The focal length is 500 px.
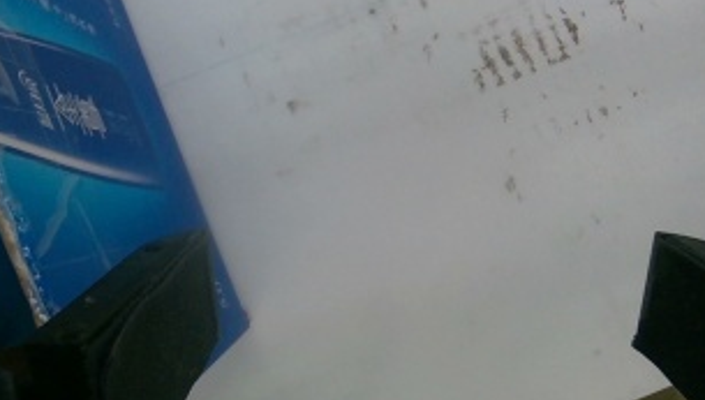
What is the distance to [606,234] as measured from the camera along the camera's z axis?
311 millimetres

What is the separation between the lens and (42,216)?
164 millimetres

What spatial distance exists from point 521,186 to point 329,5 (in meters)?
0.163

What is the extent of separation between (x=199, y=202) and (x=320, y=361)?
0.125 metres

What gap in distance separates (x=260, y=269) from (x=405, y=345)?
0.104 meters

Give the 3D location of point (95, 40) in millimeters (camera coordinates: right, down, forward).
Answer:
(-125, -78, 253)

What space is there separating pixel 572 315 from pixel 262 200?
0.689ft

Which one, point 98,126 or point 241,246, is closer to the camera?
point 98,126

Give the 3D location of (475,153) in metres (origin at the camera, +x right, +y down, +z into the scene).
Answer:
(0.077, -0.029, 0.312)

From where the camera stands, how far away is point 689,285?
7.8 cm

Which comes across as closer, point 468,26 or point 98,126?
point 98,126

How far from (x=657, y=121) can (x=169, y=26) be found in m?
0.310

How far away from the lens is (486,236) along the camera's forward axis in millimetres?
313

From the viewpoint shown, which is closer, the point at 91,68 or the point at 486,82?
the point at 91,68

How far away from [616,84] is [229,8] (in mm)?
245

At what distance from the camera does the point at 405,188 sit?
0.313 m

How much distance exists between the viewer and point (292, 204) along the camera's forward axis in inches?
12.38

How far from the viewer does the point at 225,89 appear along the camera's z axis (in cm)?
31.4

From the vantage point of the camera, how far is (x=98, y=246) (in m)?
0.188

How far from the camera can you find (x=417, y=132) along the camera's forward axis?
1.026 feet

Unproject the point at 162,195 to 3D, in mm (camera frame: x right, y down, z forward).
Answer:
(-97, -2, 263)
